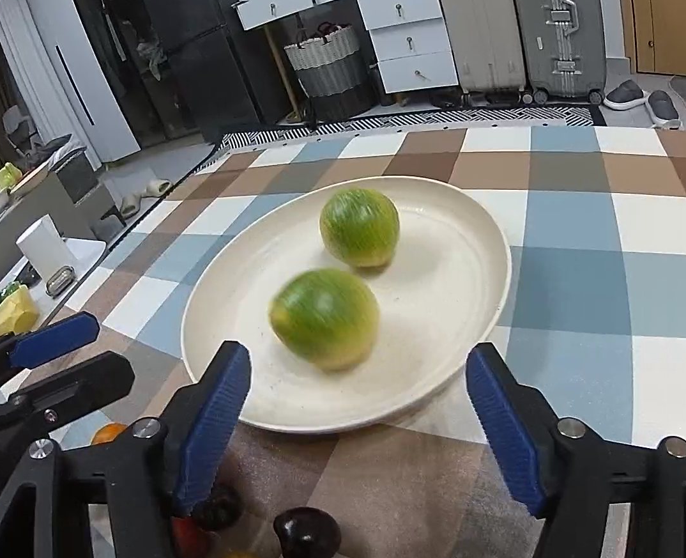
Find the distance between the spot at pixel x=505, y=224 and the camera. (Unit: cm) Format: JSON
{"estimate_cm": 26.4}
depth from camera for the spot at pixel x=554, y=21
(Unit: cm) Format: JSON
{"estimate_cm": 116.5}
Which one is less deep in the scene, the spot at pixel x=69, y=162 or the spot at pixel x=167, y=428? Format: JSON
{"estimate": "spot at pixel x=167, y=428"}
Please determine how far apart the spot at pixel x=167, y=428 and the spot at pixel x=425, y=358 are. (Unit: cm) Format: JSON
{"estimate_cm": 15.4}
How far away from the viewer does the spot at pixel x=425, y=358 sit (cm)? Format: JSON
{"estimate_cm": 20.5}
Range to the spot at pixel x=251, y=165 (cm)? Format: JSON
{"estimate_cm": 50.8}
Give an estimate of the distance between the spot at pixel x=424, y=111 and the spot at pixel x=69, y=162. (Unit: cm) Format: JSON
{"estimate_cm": 177.0}
